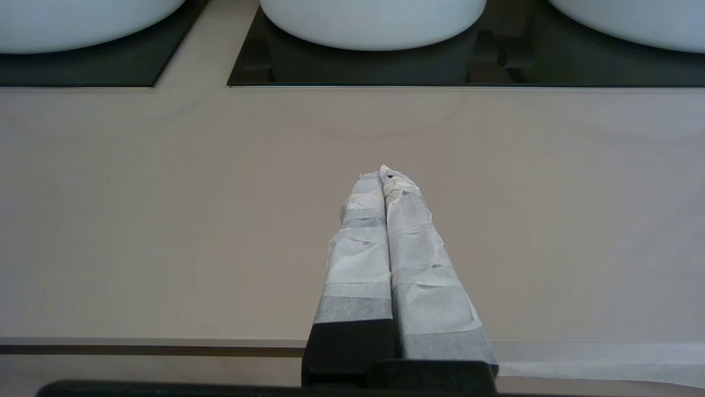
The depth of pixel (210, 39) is 42.3 centimeters.
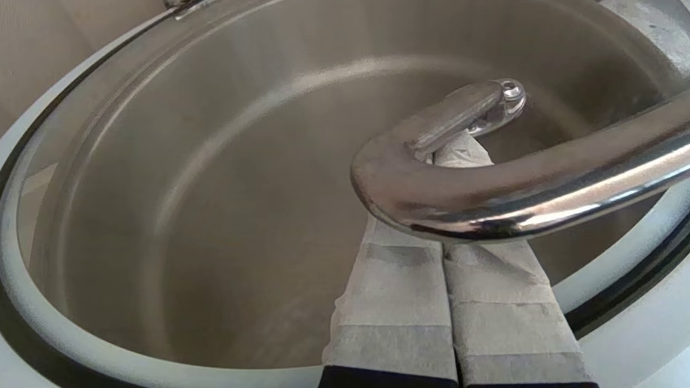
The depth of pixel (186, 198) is 34.0 centimeters.
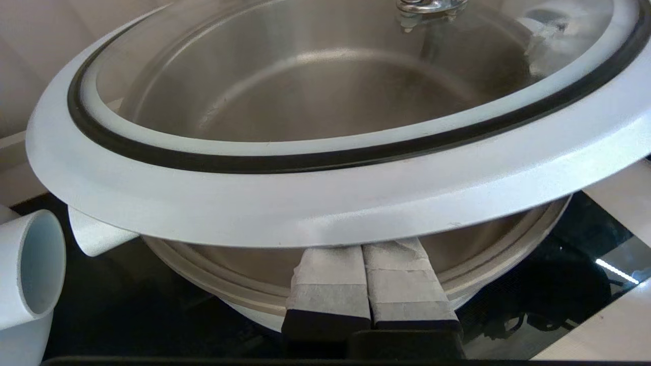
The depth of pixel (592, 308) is 26.0 centimeters.
